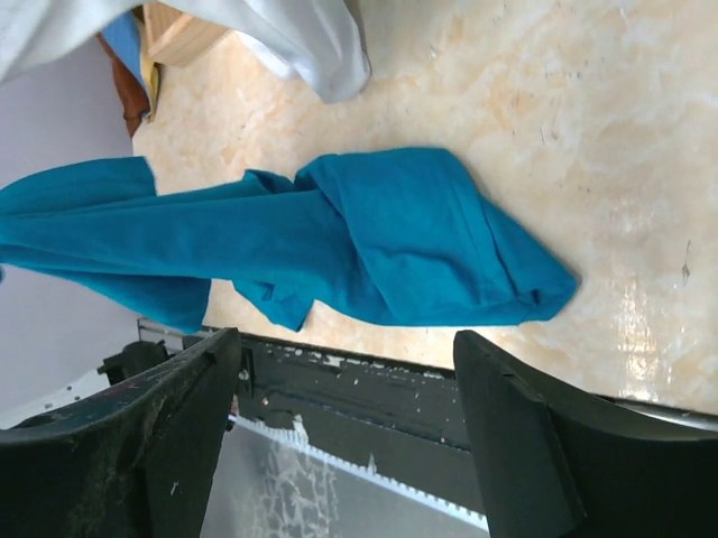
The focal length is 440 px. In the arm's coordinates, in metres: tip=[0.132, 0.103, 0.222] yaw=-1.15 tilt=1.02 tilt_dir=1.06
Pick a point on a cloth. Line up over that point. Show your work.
Cloth: pixel (385, 235)
Going straight down, the gripper lands at: (561, 278)
Offset right in the picture ≈ -0.123 m
Offset up in the picture ≈ 0.026 m
Picture right, in the arm's axes = (cos(yaw), sin(yaw)) = (cos(-1.15), sin(-1.15)) = (0.408, -0.913)
Picture up, in the arm's axes = (-sin(yaw), cos(yaw)) = (0.913, 0.408)
Move = offset right · picture right + offset up · picture up = -0.123 · (0.408, -0.913) + 0.026 · (0.913, 0.408) = (-0.026, 0.123) m
Target = tip + move = (0.132, 0.103) + (-0.026, 0.123) = (0.106, 0.226) m
Distance to move = √((-0.026)² + 0.123²) = 0.126 m
Lined up before the move (within 0.02 m)? 0.126 ≥ 0.02, so no
